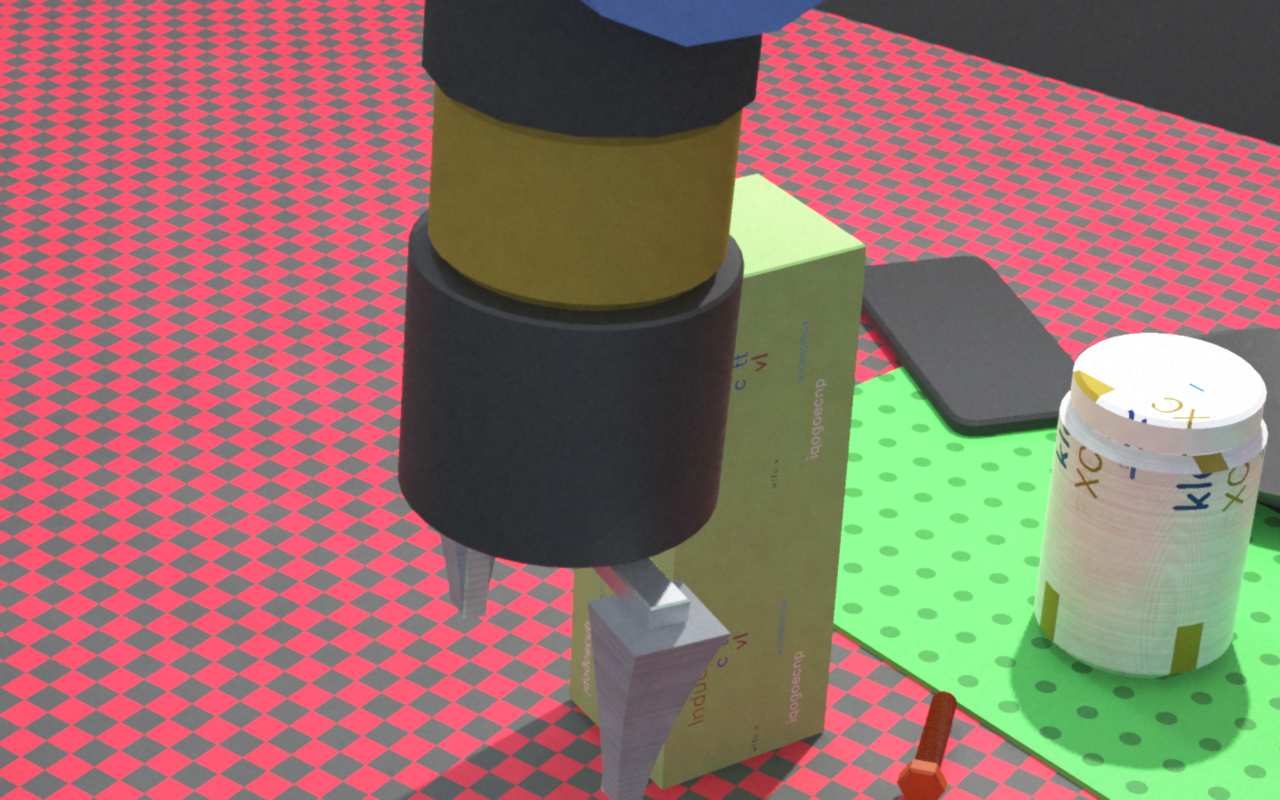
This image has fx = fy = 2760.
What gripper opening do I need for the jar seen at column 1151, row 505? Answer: 78 mm
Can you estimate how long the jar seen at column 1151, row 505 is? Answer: 134 mm
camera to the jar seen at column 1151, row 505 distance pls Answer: 1040 mm
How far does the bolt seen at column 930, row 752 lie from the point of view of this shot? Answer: 1022 mm
